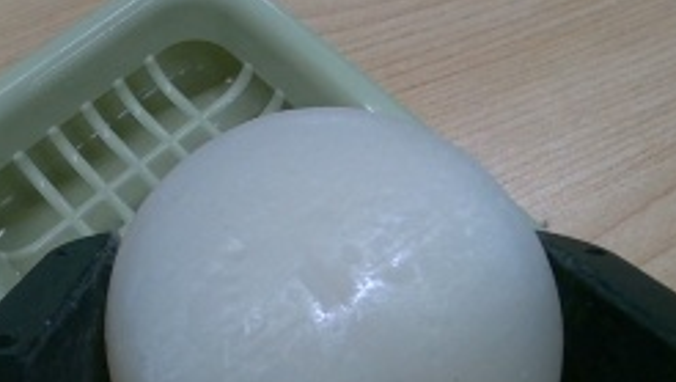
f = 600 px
What is the distance between the camera and the spot at pixel 641,306 in cm? Round it. Leave out the unit. Answer: 8
distance camera the pale green dish at 20,138
Use cm. Round it. Leave out the unit. Answer: 12
Locate a white ball and estimate the distance from the camera (cm). Answer: 333,331, 7 centimeters
is the spot at pixel 633,254 more distant from the lens than the spot at pixel 353,114
Reply YES or NO. Answer: YES
